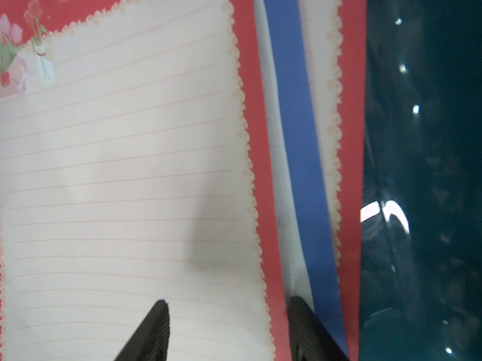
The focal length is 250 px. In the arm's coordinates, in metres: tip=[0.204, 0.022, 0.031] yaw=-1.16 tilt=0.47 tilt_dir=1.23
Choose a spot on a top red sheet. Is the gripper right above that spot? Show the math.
Top red sheet: pixel (120, 170)
Where the gripper would land: (233, 301)
Gap right in the picture ≈ -0.054 m
Gap up in the picture ≈ 0.048 m
Picture right, in the arm's axes = (cos(yaw), sin(yaw)) = (cos(-1.16), sin(-1.16)) = (0.399, -0.917)
Picture up, in the arm's axes = (-sin(yaw), cos(yaw)) = (0.917, 0.399)
Move = gap right × picture right + gap up × picture up = -0.054 × (0.399, -0.917) + 0.048 × (0.917, 0.399) = (0.022, 0.069) m
Goal = tip + move = (0.204, 0.022) + (0.022, 0.069) = (0.226, 0.091) m
Distance to move = √(0.022² + 0.069²) = 0.072 m
Lined up (within 0.02 m)? 0.072 ≥ 0.02, so no
